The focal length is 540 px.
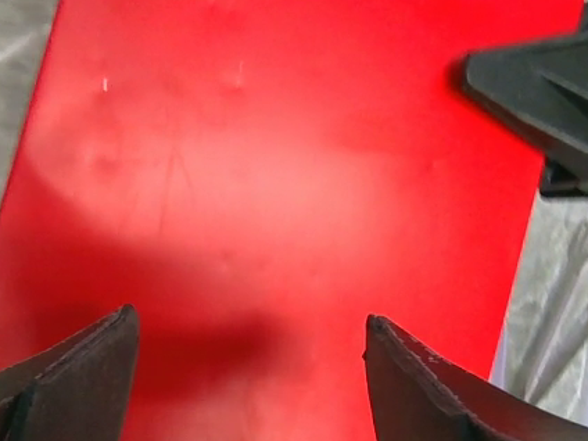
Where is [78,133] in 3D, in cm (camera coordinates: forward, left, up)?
(18.0, 7.2, 2.9)

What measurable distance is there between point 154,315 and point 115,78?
0.267 feet

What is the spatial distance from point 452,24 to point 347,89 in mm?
54

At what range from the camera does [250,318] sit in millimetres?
194

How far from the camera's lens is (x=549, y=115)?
0.742ft

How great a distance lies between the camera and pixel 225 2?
19.4 centimetres

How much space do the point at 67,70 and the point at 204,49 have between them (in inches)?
1.83

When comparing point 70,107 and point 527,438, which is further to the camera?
point 70,107

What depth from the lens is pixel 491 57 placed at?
21.7 cm

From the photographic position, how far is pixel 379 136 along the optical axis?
0.21 metres

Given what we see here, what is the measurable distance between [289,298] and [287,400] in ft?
0.12

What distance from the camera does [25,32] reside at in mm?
280

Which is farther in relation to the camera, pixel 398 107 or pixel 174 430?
pixel 398 107

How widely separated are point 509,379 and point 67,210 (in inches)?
22.33

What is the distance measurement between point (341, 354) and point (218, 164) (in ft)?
0.28

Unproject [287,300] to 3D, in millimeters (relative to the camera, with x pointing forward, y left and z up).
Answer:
(199, 2, -29)

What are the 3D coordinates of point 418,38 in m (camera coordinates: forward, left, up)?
(0.218, -0.048, 0.070)

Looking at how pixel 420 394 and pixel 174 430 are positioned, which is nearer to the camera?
pixel 420 394

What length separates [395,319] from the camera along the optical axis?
8.34 inches

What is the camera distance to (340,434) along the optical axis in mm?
203

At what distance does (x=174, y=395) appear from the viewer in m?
0.18

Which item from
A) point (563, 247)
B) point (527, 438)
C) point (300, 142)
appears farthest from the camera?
point (563, 247)

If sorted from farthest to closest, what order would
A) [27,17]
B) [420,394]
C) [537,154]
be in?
[27,17], [537,154], [420,394]
